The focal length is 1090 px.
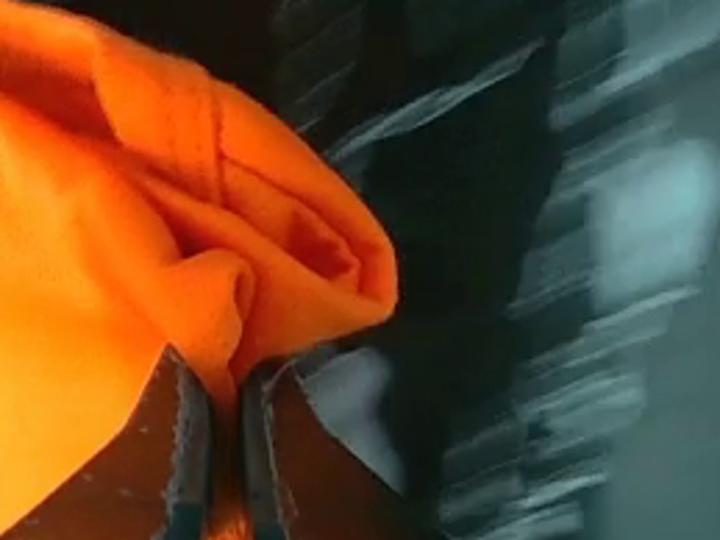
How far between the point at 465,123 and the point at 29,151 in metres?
0.086

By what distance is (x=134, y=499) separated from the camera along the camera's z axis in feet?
0.299

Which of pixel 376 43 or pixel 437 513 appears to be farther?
pixel 437 513

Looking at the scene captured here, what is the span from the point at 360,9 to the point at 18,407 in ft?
0.302

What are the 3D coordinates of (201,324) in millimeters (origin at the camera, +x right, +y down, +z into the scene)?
(-20, 7, 138)

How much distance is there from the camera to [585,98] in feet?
0.660

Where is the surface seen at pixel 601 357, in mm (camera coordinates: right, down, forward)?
(46, 17, 219)

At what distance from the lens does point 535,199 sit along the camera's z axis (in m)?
0.208

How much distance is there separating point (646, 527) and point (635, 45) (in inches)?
3.89

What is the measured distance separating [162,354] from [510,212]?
0.301 feet

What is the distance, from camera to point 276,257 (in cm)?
14.4

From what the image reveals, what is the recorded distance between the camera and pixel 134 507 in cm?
8.9

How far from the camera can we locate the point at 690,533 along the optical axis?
0.232m

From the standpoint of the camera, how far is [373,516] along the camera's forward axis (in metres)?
0.089

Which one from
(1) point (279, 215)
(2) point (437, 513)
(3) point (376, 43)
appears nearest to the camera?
(1) point (279, 215)

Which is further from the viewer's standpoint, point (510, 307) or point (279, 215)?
point (510, 307)

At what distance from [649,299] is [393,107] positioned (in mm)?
61

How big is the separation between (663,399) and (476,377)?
0.118 ft

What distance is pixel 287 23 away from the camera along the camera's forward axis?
19.9cm

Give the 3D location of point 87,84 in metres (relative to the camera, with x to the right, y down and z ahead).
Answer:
(-0.040, -0.027, 0.157)

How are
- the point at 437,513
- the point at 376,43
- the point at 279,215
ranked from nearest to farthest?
the point at 279,215 → the point at 376,43 → the point at 437,513

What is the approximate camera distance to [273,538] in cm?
8.8
